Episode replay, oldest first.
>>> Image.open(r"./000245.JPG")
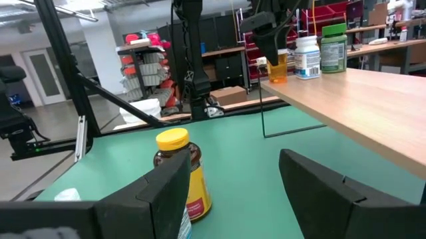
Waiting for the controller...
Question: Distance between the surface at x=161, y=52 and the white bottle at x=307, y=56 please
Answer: The segment joining the surface at x=161, y=52 and the white bottle at x=307, y=56 has a length of 284.2 cm.

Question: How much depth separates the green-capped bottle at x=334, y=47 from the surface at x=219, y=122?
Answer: Depth-wise, the surface at x=219, y=122 exceeds the green-capped bottle at x=334, y=47 by 26.8 cm.

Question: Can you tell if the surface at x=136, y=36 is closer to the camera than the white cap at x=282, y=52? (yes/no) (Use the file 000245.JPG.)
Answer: no

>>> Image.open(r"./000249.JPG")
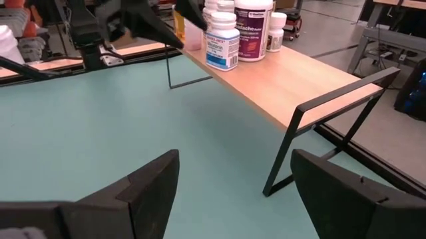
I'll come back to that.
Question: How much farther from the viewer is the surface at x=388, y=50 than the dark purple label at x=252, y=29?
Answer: Relative to the dark purple label at x=252, y=29, the surface at x=388, y=50 is further back by 205.6 cm.

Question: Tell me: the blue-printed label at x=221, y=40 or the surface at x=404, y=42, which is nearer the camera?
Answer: When the blue-printed label at x=221, y=40 and the surface at x=404, y=42 are compared by distance to the camera, the closer is the blue-printed label at x=221, y=40.

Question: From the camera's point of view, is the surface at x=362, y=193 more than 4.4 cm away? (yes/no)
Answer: yes

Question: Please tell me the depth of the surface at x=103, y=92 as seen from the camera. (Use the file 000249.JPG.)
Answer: Looking through the camera, the surface at x=103, y=92 is about 56.2 cm away.

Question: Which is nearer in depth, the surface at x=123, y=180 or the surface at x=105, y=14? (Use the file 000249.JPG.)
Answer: For the surface at x=123, y=180 versus the surface at x=105, y=14, closer to the camera is the surface at x=123, y=180.

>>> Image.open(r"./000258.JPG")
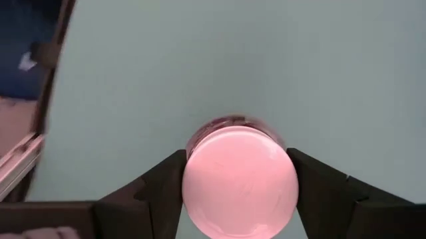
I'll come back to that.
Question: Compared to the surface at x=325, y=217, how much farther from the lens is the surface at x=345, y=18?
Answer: From the viewpoint, the surface at x=345, y=18 is farther than the surface at x=325, y=217 by approximately 16.1 cm.

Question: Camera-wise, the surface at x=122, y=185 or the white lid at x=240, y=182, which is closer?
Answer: For the surface at x=122, y=185 versus the white lid at x=240, y=182, closer to the camera is the white lid at x=240, y=182.

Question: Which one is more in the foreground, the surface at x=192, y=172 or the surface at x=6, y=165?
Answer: Looking at the surface at x=192, y=172 and the surface at x=6, y=165, the camera sits closer to the surface at x=192, y=172.

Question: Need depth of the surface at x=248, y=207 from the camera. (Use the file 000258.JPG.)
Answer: The camera sees the surface at x=248, y=207 at a depth of 8.5 cm.

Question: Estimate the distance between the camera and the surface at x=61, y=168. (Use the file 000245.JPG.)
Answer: The camera is separated from the surface at x=61, y=168 by 250.4 cm.

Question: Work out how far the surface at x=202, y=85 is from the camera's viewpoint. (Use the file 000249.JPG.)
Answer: Looking through the camera, the surface at x=202, y=85 is about 60.5 cm away.

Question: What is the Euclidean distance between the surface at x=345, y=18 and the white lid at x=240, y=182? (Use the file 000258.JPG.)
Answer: Between the surface at x=345, y=18 and the white lid at x=240, y=182, the distance is 24.0 cm.

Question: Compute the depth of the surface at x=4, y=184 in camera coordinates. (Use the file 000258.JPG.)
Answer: The picture puts the surface at x=4, y=184 at a depth of 20.4 cm.

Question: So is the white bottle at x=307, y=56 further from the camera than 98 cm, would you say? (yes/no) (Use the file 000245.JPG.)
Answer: no

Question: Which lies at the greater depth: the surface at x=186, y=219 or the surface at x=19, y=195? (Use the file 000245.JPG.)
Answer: Of the pair the surface at x=186, y=219 and the surface at x=19, y=195, the one farther out is the surface at x=19, y=195.

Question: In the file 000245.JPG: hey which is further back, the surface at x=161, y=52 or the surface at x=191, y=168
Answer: Between the surface at x=191, y=168 and the surface at x=161, y=52, the one that lies farther from the camera is the surface at x=161, y=52.

